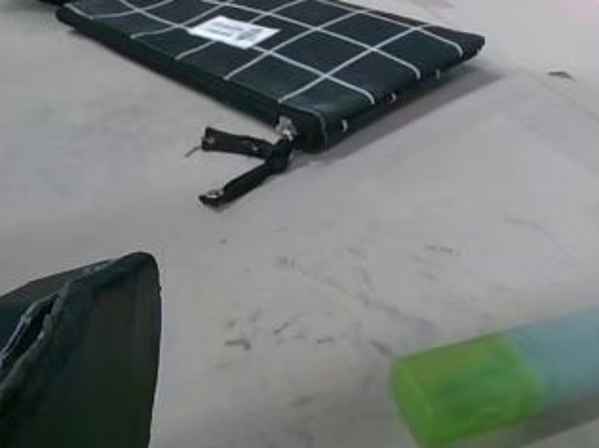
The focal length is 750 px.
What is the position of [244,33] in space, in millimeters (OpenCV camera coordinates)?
(-29, -102, 399)

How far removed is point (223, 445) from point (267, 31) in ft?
0.83

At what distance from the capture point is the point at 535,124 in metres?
0.35

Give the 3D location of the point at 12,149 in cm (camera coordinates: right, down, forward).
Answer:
(-12.6, -3.3, 33.4)

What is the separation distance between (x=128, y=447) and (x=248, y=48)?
12.54 inches

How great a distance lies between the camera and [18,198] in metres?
0.30

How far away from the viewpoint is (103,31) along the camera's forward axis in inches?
16.27

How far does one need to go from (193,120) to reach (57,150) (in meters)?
0.06

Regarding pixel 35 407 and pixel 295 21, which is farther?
pixel 295 21

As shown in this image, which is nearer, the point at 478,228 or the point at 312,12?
the point at 478,228

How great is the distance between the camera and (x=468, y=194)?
303 millimetres

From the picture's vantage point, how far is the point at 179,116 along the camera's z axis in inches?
14.08

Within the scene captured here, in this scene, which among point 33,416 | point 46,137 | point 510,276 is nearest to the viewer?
point 33,416

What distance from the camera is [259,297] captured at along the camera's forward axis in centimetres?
25.3

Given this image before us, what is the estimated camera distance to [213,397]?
216 mm

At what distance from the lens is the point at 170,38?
15.60 inches

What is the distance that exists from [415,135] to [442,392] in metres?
0.17

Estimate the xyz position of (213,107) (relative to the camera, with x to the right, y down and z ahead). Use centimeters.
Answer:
(-4.1, -5.7, 36.4)

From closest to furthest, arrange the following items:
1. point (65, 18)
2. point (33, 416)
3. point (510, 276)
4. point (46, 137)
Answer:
point (33, 416)
point (510, 276)
point (46, 137)
point (65, 18)

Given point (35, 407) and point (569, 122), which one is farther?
point (569, 122)

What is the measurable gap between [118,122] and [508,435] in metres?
0.23

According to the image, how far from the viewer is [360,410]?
213 millimetres

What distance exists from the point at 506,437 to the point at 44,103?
271 millimetres
